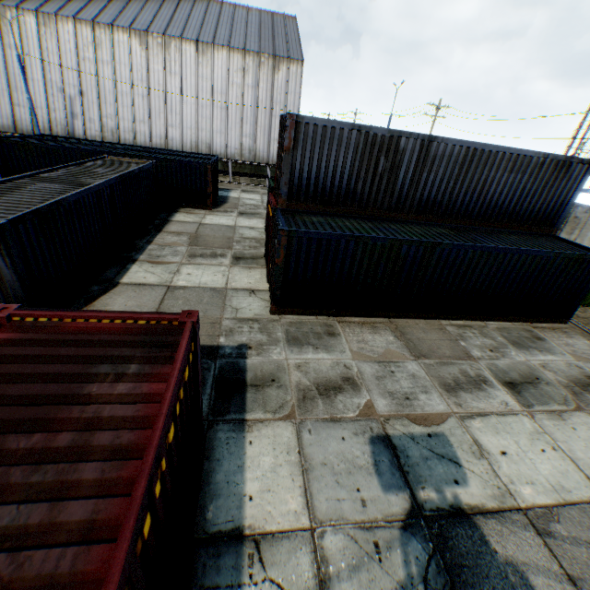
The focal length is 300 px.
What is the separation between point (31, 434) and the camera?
2.66 meters

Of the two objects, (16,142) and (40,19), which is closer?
(16,142)

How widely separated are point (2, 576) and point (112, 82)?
119 feet

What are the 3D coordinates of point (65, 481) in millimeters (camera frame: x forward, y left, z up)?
(2379, 1847, -1505)

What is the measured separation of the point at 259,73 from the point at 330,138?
83.2ft

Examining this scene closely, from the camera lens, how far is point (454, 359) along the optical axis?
9.16 m

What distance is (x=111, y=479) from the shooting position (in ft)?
7.99

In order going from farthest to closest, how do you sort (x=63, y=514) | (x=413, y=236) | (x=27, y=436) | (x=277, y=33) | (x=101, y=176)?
(x=277, y=33)
(x=101, y=176)
(x=413, y=236)
(x=27, y=436)
(x=63, y=514)

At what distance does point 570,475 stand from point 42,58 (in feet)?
138

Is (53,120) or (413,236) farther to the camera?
(53,120)

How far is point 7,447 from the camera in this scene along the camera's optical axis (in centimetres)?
254

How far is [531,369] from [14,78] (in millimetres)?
42135

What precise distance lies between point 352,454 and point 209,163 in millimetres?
18540

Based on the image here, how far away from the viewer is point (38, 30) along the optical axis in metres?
25.3

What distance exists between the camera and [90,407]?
2979 millimetres

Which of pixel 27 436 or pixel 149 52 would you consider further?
pixel 149 52

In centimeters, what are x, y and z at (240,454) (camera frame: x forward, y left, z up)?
(572, 106, -308)

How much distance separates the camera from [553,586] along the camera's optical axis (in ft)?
14.9

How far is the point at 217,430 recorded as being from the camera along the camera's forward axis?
610 centimetres

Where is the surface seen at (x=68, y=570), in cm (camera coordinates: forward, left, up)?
(193, 148, -180)

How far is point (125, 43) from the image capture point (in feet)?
87.0

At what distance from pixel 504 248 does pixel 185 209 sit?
17850 mm

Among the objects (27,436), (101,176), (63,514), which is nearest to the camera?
(63,514)
